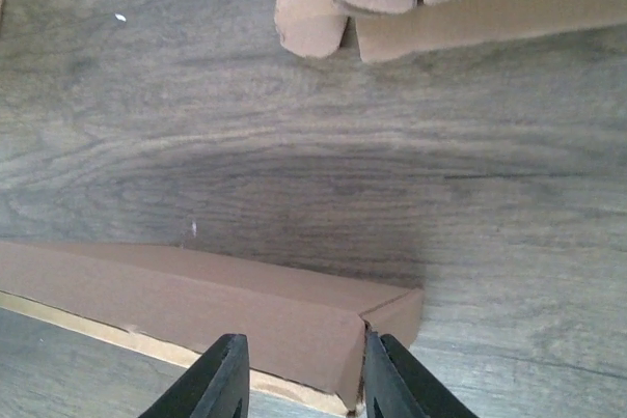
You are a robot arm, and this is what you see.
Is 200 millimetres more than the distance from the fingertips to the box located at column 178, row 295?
yes

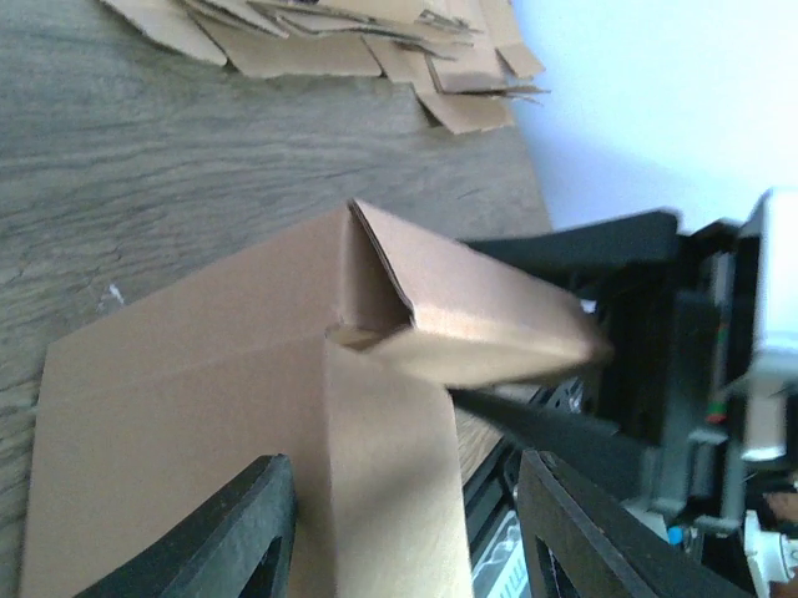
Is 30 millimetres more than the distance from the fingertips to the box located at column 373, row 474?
yes

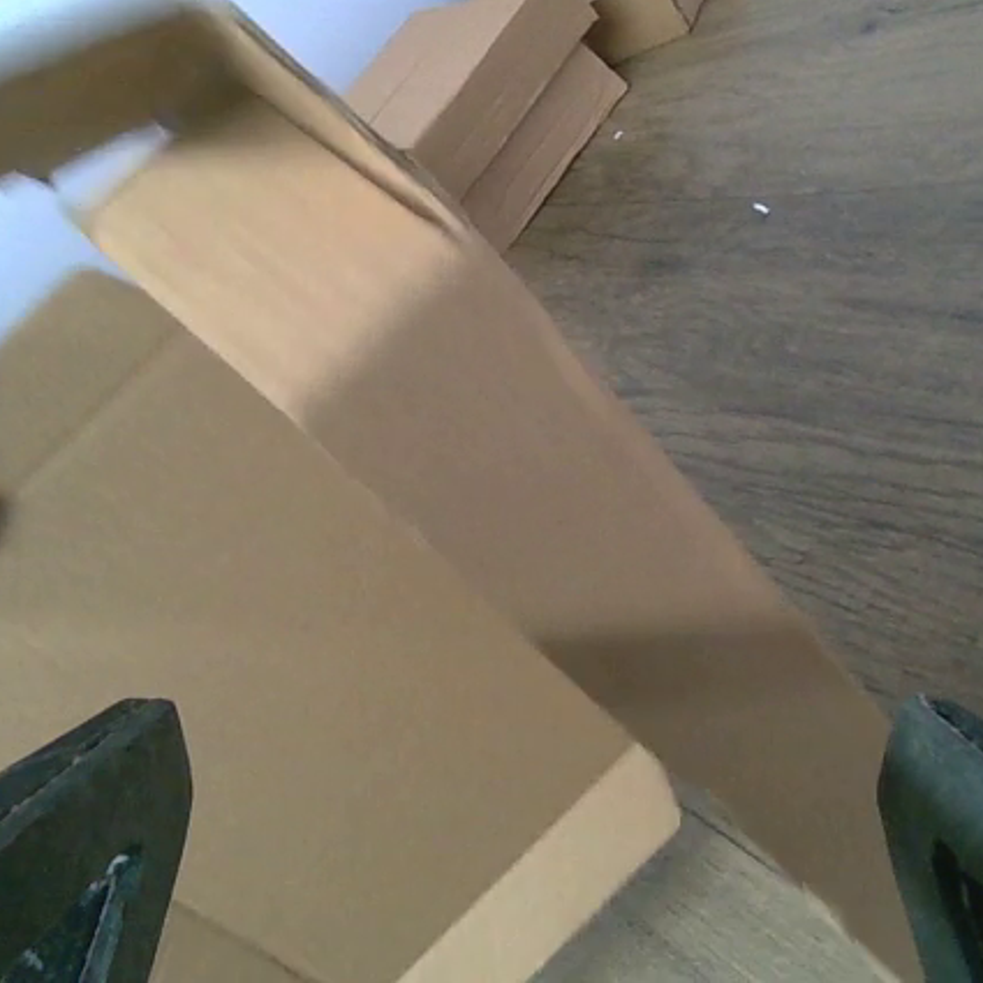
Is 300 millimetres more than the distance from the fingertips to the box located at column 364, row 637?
yes

